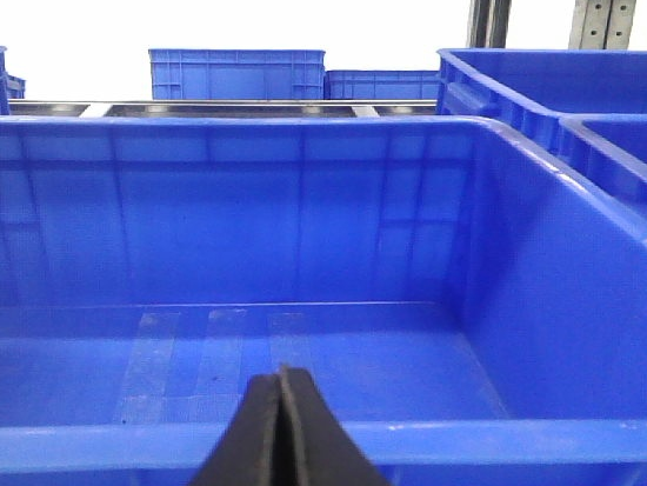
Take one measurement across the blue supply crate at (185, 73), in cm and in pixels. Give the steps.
Real size ≈ 44.0 cm
Edges: (152, 74), (324, 74)
Apparent size = 324 − 152 = 172 px
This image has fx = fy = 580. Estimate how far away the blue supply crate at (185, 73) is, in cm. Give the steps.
Depth = focal length × real size ÷ apparent size = 580 × 44.0 ÷ 172 = 148.4 cm
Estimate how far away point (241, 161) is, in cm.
43.2
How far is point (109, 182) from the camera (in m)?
0.436
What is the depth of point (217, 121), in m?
0.421
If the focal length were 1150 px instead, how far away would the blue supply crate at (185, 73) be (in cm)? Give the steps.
Depth = focal length × real size ÷ apparent size = 1150 × 44.0 ÷ 172 = 294.2 cm
